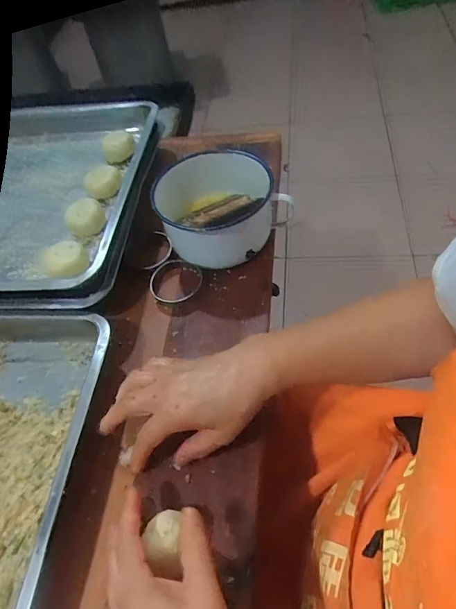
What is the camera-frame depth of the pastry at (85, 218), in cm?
55.9
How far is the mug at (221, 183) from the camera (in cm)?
55.3
